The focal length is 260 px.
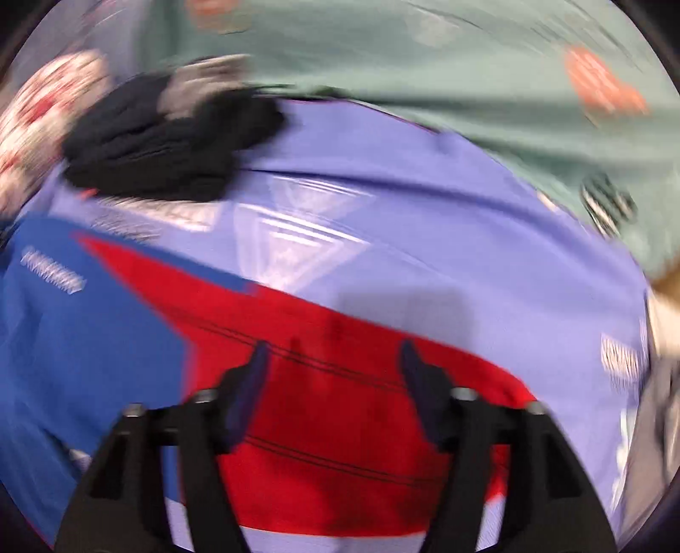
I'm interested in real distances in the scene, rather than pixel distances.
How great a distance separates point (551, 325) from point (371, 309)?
196 mm

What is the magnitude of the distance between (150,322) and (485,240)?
300 millimetres

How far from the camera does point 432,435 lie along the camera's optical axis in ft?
0.228

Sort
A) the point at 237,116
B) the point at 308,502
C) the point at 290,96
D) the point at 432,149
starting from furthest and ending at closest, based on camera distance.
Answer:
the point at 290,96 > the point at 432,149 > the point at 237,116 > the point at 308,502

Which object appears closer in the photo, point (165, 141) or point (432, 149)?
point (165, 141)

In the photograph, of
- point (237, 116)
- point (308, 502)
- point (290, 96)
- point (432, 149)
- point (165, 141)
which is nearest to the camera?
point (308, 502)

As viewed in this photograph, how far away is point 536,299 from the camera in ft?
0.679

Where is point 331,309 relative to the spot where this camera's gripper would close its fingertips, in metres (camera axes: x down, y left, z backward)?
(-0.015, 0.005, -0.052)

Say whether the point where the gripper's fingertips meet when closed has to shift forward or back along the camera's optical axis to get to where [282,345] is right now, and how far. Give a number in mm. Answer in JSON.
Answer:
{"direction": "forward", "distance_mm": 36}

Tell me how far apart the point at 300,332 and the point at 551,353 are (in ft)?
0.780

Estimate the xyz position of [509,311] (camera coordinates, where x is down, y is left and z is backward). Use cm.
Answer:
(3.0, -15.5, -19.8)

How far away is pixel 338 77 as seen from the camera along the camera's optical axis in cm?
29.3

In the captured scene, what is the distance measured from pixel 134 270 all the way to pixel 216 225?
0.084 metres

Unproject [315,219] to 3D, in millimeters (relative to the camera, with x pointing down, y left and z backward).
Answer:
(-49, 18, -216)

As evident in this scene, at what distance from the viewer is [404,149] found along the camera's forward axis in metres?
0.264

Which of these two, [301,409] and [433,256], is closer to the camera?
[301,409]

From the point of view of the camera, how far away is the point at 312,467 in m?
0.129

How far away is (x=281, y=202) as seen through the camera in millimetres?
220

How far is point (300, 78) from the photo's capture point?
0.309m

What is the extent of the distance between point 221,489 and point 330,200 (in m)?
0.222

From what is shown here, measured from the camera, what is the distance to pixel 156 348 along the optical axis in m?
0.147

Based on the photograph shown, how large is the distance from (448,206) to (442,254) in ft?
0.200

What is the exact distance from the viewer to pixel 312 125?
0.928 ft

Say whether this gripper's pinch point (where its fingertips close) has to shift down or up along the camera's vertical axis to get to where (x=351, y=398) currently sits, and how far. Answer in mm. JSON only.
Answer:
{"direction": "down", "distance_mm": 39}

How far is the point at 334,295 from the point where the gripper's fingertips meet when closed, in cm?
6.5

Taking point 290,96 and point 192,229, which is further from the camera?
point 290,96

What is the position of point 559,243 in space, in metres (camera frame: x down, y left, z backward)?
(-0.043, -0.275, -0.236)
